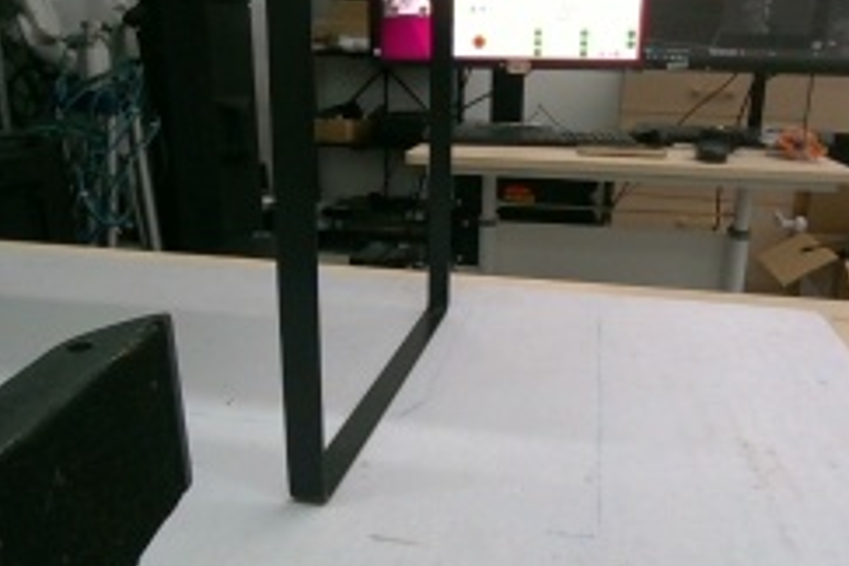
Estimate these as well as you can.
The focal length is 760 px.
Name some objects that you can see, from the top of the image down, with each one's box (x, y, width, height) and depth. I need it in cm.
cardboard box: [314, 119, 56, 28], 315.6 cm
black computer keyboard: [451, 122, 188, 25], 157.3 cm
black computer mouse: [695, 136, 39, 28], 137.4 cm

